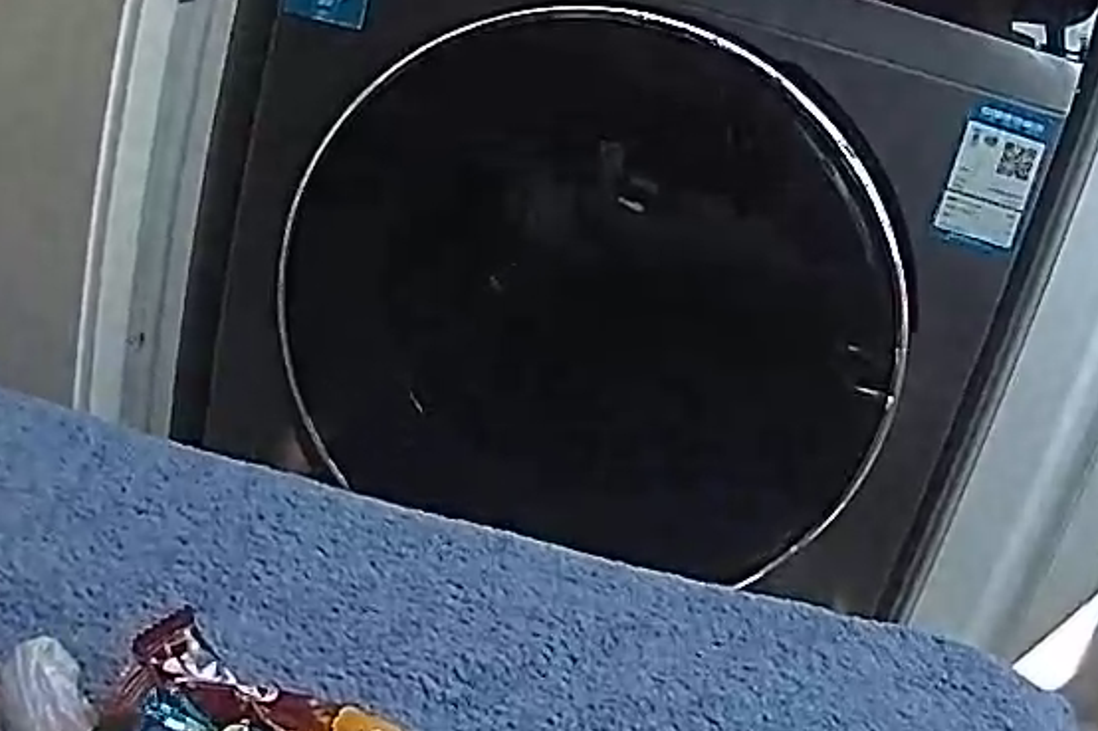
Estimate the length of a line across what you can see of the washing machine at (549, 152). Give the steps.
True size ≈ 59.0 cm
Endpoints: (262, 74), (1012, 279)
Size in pixels = √((1012 - 262)² + (279 - 74)²) = 778 px
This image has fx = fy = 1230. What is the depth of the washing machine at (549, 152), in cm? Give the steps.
Depth = focal length · true size / size in pixels = 1230 · 59.0 / 778 = 93.3 cm
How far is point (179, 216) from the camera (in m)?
0.93
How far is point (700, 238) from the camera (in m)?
0.88
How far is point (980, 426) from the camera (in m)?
0.98
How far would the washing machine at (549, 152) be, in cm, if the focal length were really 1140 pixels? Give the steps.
Depth = focal length · true size / size in pixels = 1140 · 59.0 / 778 = 86.5 cm
